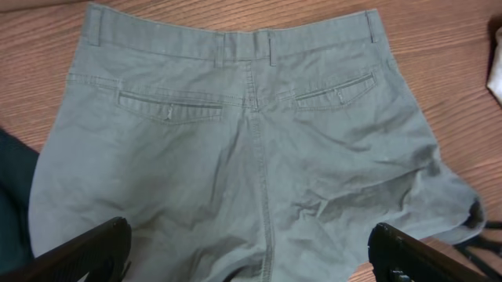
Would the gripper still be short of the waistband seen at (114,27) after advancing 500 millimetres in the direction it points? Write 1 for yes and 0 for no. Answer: 0
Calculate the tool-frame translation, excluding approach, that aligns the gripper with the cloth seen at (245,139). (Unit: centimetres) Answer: The gripper should go 0.9 centimetres left and 8.1 centimetres down.
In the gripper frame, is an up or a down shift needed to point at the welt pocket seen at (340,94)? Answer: Go down.
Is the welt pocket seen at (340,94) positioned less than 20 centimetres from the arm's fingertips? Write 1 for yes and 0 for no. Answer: 0
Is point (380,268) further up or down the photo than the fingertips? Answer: Point (380,268) is further down in the photo.
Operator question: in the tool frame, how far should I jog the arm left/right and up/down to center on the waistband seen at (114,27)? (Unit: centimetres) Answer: Move 18.0 centimetres left and 6.1 centimetres up.
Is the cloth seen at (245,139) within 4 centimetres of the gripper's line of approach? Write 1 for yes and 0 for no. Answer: 0
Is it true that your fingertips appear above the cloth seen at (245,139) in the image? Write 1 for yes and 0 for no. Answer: 0.
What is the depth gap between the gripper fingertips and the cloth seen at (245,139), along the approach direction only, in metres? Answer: 0.248 metres forward.
